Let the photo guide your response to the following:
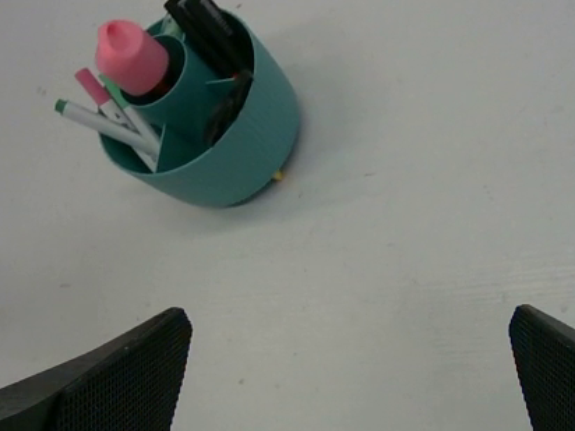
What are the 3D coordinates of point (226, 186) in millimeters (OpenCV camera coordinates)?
(-47, -22, 443)

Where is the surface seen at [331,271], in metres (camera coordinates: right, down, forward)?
(0.035, 0.044, 0.430)

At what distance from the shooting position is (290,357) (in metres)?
0.421

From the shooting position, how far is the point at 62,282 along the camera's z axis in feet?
1.843

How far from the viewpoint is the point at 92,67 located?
655 millimetres

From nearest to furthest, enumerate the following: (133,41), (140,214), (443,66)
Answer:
(133,41), (443,66), (140,214)

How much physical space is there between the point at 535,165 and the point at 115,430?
355 millimetres

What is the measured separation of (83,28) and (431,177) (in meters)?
0.482

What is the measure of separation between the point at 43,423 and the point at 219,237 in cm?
40.7

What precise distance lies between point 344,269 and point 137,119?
199mm

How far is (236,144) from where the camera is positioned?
16.18 inches

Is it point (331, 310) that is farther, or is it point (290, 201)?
point (290, 201)

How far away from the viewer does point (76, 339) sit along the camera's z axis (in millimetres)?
529

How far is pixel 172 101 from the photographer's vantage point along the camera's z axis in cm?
41.1

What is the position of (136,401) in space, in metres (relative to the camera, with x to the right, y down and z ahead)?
(-0.032, 0.039, 0.119)

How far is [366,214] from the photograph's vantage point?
0.433m

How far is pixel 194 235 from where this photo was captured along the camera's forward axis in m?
0.506

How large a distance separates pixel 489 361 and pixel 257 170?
227mm

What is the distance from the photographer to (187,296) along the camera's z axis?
48.6 centimetres

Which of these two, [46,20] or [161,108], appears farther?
[46,20]

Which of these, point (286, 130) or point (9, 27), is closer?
point (286, 130)

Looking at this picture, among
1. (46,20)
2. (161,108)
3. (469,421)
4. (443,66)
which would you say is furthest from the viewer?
(46,20)

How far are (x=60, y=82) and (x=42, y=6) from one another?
14.0 centimetres
